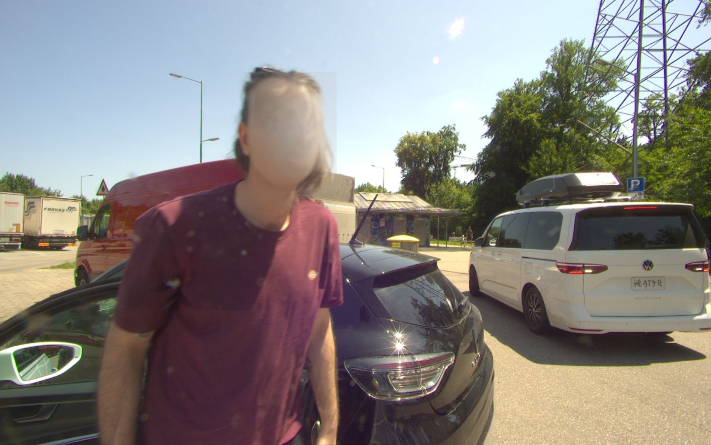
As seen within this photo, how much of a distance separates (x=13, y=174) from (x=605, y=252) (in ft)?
298

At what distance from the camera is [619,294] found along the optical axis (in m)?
4.43

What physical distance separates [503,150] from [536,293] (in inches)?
2032

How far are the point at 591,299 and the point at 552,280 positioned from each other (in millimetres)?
539

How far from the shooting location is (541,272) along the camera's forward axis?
5.20 metres

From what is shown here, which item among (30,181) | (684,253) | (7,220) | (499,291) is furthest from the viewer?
(30,181)

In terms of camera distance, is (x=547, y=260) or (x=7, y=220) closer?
(x=547, y=260)

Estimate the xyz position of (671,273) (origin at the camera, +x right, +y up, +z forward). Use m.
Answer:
(3.80, -0.51, 4.38)

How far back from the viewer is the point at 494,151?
49.2 m

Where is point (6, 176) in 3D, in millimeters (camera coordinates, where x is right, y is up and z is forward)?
(-62562, 9024, 65018)

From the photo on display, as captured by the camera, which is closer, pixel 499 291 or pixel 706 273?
pixel 706 273

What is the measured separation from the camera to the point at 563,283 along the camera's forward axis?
4673mm

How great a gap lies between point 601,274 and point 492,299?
3.94 m

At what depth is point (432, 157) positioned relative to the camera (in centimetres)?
6333

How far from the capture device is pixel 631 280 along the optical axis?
4.45m

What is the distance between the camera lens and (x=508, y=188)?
1909 inches

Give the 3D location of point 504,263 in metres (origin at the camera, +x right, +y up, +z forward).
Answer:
(2.67, -0.59, 6.56)

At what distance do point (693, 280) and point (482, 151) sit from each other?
5493cm

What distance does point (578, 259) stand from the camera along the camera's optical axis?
4539 millimetres

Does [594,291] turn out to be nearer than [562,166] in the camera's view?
Yes

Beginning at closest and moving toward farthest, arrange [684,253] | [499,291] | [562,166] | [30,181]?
[684,253]
[499,291]
[562,166]
[30,181]

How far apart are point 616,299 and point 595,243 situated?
2.24ft

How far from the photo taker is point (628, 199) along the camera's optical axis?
552 cm
